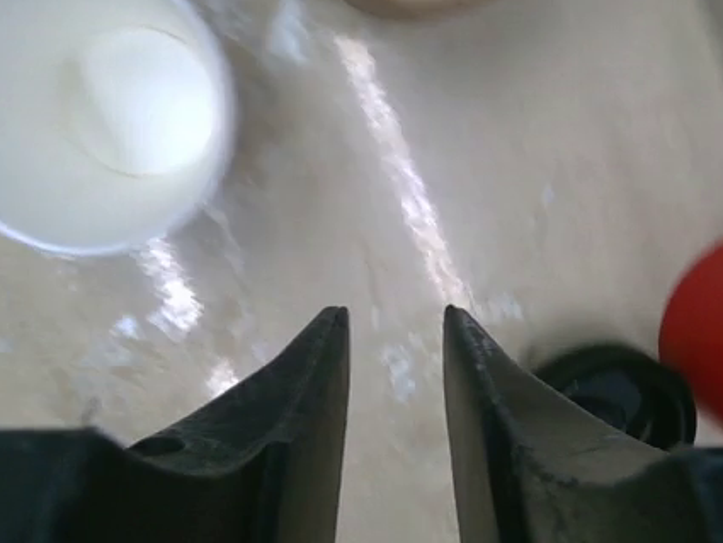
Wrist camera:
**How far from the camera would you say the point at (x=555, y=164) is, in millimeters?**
306 millimeters

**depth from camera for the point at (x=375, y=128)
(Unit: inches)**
11.6 inches

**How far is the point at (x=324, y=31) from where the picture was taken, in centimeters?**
28.2 centimeters

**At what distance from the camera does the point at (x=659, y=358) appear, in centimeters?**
33.9 centimeters

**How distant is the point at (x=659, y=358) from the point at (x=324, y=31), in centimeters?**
23.2 centimeters

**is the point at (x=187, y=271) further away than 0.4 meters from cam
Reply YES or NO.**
NO

